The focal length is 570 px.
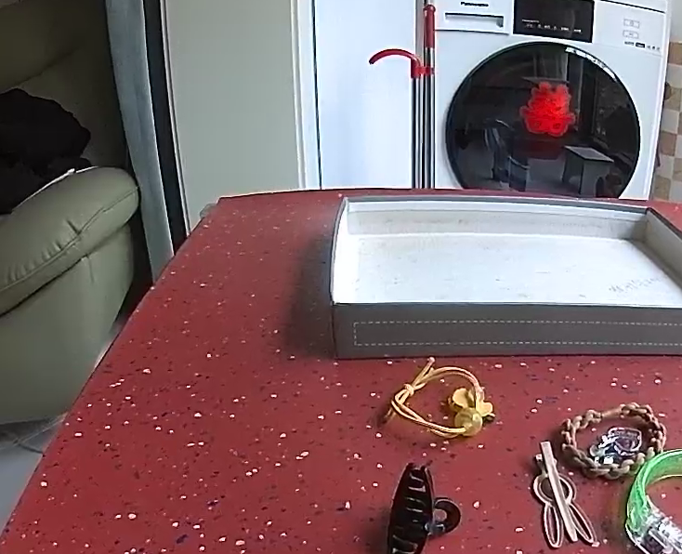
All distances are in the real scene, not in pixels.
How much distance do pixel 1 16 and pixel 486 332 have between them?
1699mm

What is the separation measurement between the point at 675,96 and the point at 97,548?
5.275 ft

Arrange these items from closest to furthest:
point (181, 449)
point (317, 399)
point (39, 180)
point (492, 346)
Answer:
point (181, 449) < point (317, 399) < point (492, 346) < point (39, 180)

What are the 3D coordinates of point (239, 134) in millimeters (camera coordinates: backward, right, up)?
(-1143, -207, 298)

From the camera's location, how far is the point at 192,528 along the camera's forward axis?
0.230 metres

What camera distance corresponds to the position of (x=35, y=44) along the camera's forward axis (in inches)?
52.77

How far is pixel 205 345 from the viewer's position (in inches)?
14.64

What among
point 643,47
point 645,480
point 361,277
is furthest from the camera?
point 643,47

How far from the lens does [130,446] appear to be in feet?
0.931

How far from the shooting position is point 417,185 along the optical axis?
1249 millimetres

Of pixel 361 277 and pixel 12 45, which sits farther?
pixel 12 45

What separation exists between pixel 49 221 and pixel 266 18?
21.32 inches

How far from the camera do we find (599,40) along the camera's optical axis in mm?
1234

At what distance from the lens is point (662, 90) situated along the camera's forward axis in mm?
1265

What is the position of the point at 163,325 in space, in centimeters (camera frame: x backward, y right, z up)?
(-40.3, -12.9, -3.1)

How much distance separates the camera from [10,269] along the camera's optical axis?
0.885m

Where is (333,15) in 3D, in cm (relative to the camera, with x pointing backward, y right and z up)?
(-131.8, -3.1, 65.4)

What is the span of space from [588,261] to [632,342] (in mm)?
144

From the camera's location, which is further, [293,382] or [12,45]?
[12,45]

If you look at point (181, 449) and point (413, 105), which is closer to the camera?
point (181, 449)

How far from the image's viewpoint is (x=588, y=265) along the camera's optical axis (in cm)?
44.6

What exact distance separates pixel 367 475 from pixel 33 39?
1597 mm

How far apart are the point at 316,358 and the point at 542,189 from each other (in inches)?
48.28
